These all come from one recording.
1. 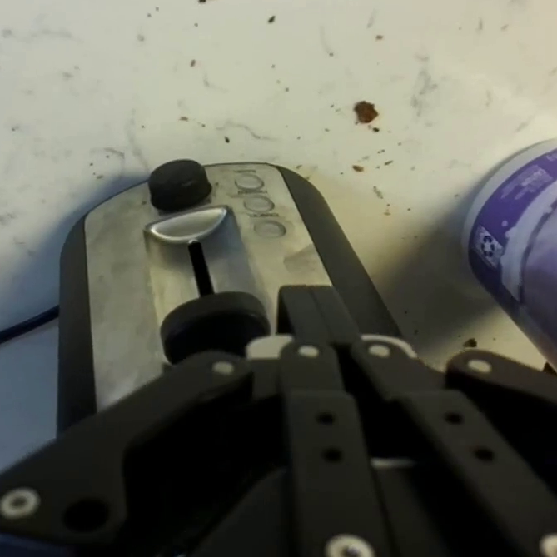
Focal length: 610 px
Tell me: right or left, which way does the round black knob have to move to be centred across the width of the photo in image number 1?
Right

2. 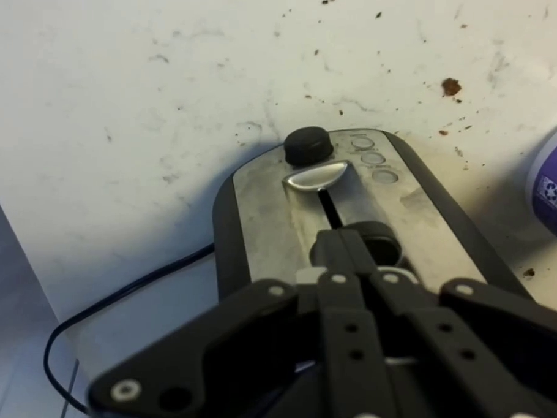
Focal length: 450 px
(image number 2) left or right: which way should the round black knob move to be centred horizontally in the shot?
Left

